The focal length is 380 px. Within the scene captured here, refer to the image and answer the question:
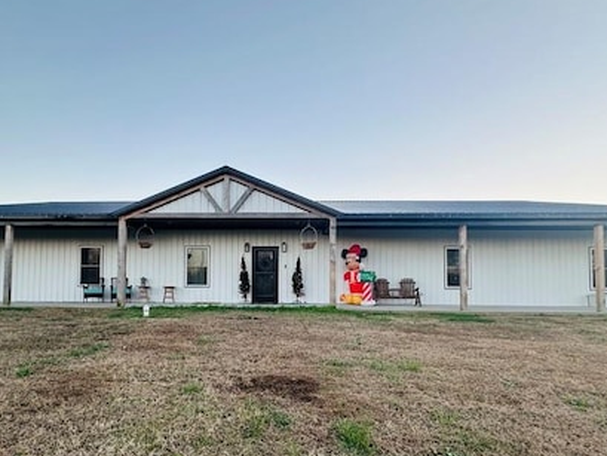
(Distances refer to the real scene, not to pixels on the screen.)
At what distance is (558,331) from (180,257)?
431 inches

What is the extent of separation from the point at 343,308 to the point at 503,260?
249 inches

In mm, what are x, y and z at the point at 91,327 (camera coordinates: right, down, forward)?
(-4457, 2104, 7331)

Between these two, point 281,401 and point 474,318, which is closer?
point 281,401

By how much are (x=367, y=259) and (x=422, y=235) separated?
6.79ft

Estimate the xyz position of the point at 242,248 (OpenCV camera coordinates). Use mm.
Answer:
(-2209, 811, 13077)

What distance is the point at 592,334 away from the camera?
795cm

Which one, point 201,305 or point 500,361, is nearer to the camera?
point 500,361

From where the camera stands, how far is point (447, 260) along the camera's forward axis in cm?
1347

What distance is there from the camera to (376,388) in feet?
13.7

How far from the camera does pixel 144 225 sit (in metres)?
12.3

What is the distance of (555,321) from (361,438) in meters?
8.85

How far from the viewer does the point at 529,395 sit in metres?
4.18

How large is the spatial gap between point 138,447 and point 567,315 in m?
11.7

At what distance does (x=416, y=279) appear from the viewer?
13.3 meters

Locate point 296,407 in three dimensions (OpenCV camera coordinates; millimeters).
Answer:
(-87, 1783, 3544)

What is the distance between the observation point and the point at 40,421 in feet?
9.76

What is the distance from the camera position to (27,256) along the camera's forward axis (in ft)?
41.3

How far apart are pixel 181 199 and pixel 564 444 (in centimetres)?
1032

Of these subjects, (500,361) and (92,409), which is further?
(500,361)

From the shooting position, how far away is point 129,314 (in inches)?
365

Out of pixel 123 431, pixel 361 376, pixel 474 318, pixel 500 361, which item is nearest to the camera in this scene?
pixel 123 431

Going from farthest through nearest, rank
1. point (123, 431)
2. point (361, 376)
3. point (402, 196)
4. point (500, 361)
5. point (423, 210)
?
point (402, 196) > point (423, 210) > point (500, 361) > point (361, 376) > point (123, 431)
